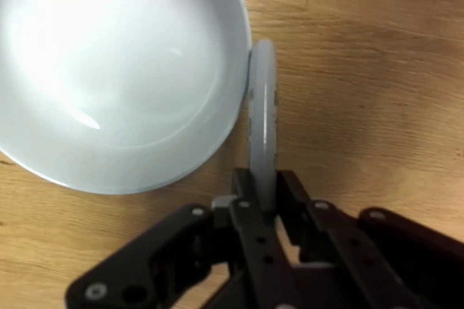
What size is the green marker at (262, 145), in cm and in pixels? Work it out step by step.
Physical size ≈ 8.9 cm
Endpoints: (261, 40), (263, 210)
Size in pixels = √((263 − 261)² + (210 − 40)²) = 170 px
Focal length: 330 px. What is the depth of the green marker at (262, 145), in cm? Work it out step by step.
Depth = focal length × physical size ÷ size in pixels = 330 × 8.9 ÷ 170 = 17.3 cm
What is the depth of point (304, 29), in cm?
24.1
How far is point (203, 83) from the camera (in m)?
0.24
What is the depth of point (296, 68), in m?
0.25
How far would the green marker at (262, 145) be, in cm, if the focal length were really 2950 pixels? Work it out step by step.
Depth = focal length × physical size ÷ size in pixels = 2950 × 8.9 ÷ 170 = 154.4 cm
